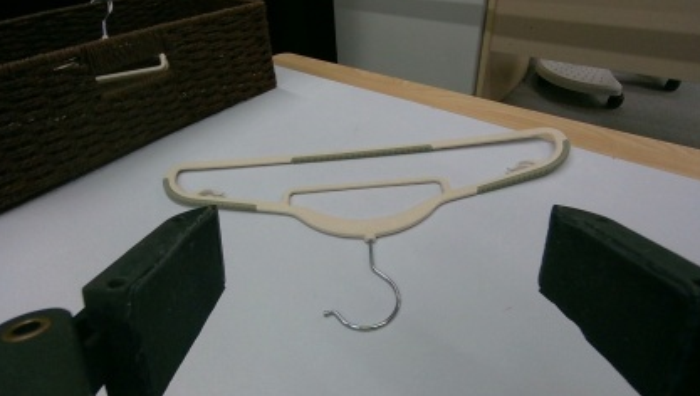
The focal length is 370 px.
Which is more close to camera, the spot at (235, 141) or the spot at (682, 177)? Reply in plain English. Of the two, the spot at (235, 141) and the spot at (682, 177), the one nearest the camera is the spot at (682, 177).
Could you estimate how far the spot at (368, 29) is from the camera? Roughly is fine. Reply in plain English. Looking through the camera, the spot at (368, 29) is about 1.64 meters away.
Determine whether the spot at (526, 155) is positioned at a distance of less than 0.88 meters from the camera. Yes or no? yes
